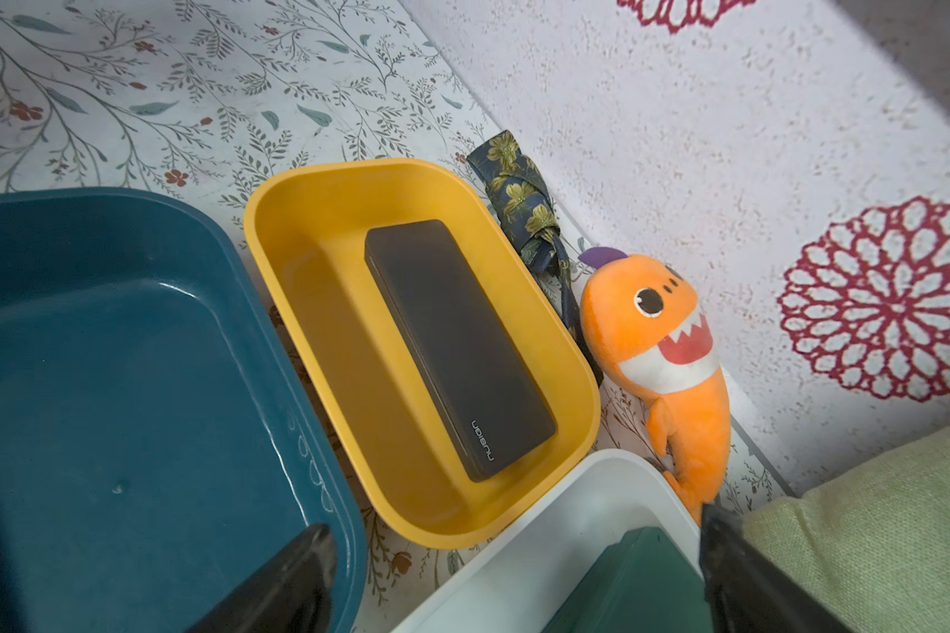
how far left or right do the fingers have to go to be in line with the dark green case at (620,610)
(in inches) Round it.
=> Right: 2 inches
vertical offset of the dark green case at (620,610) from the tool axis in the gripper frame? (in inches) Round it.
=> Down: 6 inches
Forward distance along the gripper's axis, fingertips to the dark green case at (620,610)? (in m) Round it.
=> 0.07 metres
